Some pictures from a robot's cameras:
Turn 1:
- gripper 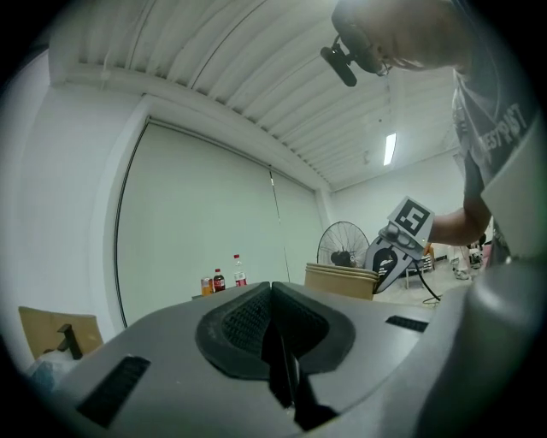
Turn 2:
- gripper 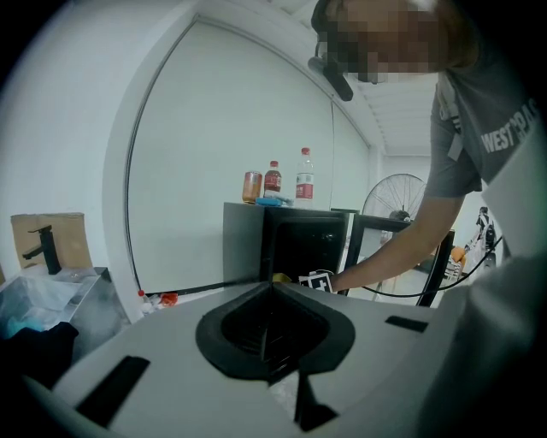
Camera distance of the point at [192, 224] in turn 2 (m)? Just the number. 0.65
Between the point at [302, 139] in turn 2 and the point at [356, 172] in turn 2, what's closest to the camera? point at [302, 139] in turn 2
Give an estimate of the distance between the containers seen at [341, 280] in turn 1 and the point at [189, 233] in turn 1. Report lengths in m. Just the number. 1.07
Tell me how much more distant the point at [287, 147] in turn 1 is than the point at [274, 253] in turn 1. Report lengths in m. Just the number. 0.55
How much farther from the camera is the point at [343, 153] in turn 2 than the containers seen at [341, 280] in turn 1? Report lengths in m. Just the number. 1.32
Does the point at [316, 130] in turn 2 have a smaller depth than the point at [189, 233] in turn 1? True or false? False.
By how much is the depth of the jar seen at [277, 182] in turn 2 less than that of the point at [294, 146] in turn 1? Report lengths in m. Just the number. 1.72
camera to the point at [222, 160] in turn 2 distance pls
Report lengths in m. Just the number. 0.69
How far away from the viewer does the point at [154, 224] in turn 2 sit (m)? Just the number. 0.53
